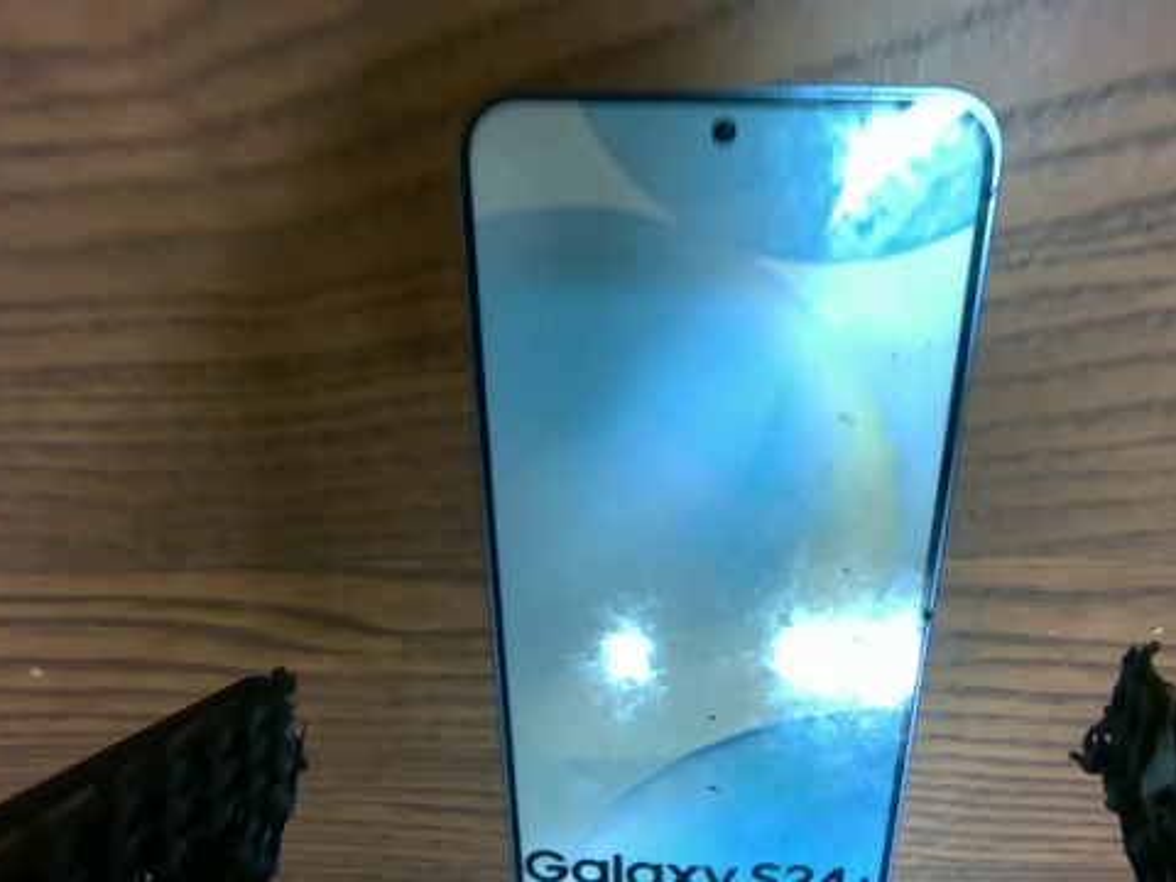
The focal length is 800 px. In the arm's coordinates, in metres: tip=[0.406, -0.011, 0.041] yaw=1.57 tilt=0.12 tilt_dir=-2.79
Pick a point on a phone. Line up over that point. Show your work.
Phone: at (714, 442)
Spot straight below the gripper: (683, 569)
Error right in the picture ≈ 0.005 m
Error up in the picture ≈ 0.022 m
Picture right, in the arm's axes = (cos(yaw), sin(yaw)) = (cos(1.57), sin(1.57)) = (0.001, 1.000)
Picture up, in the arm's axes = (-sin(yaw), cos(yaw)) = (-1.000, 0.001)
Move = error right × picture right + error up × picture up = 0.005 × (0.001, 1.000) + 0.022 × (-1.000, 0.001) = (-0.022, 0.005) m
Target = tip + move = (0.406, -0.011) + (-0.022, 0.005) = (0.384, -0.006) m
Distance to move = √((-0.022)² + 0.005²) = 0.023 m
Lined up before moving (within 0.02 m)? 0.023 ≥ 0.02, so no
